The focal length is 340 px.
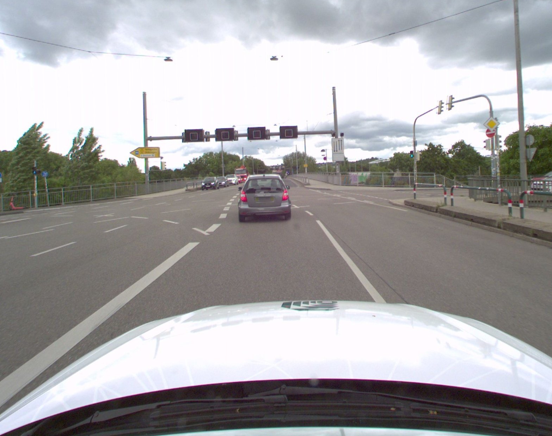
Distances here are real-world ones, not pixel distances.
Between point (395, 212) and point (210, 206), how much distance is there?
9.58 meters

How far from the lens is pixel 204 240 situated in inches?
332

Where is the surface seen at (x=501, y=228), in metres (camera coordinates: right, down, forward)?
(5.46, 0.26, 7.91)

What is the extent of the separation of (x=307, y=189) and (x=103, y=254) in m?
25.2

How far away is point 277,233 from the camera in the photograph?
8903 millimetres

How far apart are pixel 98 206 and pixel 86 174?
19.7ft

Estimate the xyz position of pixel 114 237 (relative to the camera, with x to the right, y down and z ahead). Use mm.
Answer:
(-4269, 462, 9718)

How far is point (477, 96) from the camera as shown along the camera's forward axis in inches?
736

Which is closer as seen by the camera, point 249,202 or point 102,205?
point 249,202

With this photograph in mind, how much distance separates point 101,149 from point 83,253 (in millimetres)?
25631

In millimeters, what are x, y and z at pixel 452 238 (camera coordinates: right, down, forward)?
(3971, 444, 7502)

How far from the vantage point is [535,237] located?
6.82 m

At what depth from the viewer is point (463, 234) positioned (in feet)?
25.8

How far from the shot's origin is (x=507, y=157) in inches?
1438

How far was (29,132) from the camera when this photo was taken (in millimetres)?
29686

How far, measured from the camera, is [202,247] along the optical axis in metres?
7.65

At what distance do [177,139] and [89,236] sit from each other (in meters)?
26.5

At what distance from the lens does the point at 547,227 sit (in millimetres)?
6714

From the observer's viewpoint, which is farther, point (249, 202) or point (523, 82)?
point (523, 82)

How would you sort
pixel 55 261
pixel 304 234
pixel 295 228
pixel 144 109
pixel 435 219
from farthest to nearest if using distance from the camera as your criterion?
pixel 144 109, pixel 435 219, pixel 295 228, pixel 304 234, pixel 55 261

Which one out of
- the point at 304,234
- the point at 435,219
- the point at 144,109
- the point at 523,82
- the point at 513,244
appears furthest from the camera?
the point at 144,109

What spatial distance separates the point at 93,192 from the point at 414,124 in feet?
92.2

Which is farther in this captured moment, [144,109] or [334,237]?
[144,109]
